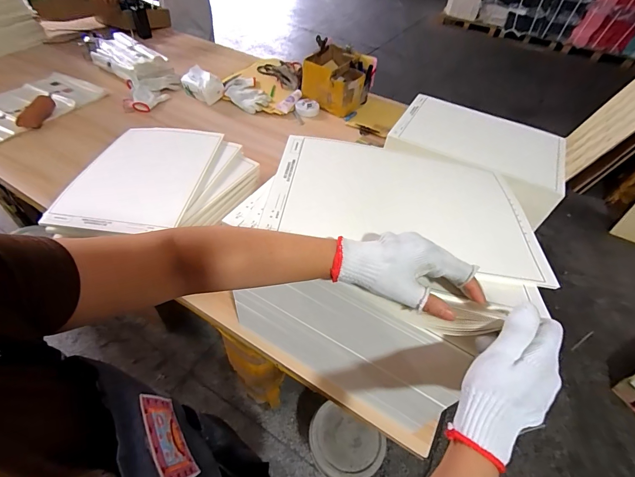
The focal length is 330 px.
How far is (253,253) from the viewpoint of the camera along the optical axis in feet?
1.191

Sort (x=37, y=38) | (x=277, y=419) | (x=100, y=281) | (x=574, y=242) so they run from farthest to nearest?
1. (x=574, y=242)
2. (x=37, y=38)
3. (x=277, y=419)
4. (x=100, y=281)

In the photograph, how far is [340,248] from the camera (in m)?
0.363

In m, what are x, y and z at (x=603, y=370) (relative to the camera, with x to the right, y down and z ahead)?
(1.343, 0.626, 1.600)

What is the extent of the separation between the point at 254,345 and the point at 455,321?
434mm

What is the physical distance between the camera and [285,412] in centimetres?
131.9

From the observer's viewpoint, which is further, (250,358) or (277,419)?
(277,419)

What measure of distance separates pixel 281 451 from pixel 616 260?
86.02 inches

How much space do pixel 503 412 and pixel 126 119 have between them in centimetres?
137.2

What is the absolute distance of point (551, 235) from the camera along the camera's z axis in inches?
85.34

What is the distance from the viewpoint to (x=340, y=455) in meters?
1.041

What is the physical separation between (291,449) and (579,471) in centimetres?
111.3

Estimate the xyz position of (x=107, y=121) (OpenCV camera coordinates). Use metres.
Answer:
(-0.764, -0.422, 1.170)

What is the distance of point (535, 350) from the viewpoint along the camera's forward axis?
304 mm

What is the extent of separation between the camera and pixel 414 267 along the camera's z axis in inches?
13.75

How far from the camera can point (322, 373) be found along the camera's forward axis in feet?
2.016

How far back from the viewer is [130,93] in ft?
4.102

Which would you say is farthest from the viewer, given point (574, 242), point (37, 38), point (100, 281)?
point (574, 242)

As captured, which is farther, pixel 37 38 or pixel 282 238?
pixel 37 38

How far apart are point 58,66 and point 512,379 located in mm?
1892

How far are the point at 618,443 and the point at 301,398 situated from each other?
4.244 feet

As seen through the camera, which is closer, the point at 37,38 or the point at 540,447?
the point at 540,447

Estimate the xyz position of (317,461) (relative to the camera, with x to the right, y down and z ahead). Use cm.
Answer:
(-0.4, 72.2, 104.0)
